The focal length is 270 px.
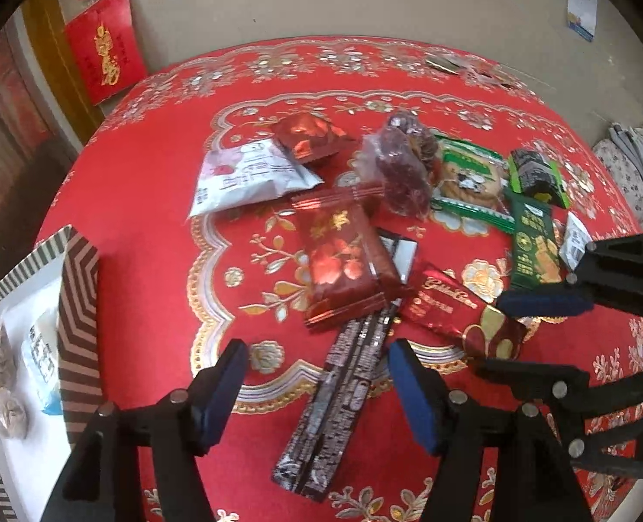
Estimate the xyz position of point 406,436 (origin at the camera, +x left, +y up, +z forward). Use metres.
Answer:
(-0.040, -0.082, 0.100)

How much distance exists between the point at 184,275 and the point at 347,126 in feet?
0.576

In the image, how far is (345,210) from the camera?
12.9cm

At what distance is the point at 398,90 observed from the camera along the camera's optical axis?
0.255 metres

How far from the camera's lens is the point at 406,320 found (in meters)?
0.127

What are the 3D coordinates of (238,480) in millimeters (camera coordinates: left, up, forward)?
(39, -102, 88)

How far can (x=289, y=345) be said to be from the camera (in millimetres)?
122

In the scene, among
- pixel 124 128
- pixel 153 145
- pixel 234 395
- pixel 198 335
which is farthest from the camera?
pixel 124 128

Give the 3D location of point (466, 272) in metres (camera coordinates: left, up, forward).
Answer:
(-0.086, -0.006, 0.141)

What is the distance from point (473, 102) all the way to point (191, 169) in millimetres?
339

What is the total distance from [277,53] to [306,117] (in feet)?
1.022

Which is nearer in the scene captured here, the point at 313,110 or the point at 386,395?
the point at 386,395

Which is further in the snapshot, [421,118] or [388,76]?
[388,76]

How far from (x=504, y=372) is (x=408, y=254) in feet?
0.248

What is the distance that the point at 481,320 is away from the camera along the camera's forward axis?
11.5cm

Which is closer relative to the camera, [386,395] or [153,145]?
[386,395]

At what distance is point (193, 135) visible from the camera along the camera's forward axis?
0.211m

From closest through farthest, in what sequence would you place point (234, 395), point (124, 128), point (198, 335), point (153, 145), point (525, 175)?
point (234, 395) → point (198, 335) → point (525, 175) → point (153, 145) → point (124, 128)

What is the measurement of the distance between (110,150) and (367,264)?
1.038 feet

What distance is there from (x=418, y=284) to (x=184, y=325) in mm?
126

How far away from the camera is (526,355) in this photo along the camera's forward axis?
115mm

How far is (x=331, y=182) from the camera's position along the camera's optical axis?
0.172 metres

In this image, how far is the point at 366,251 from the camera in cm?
11.5
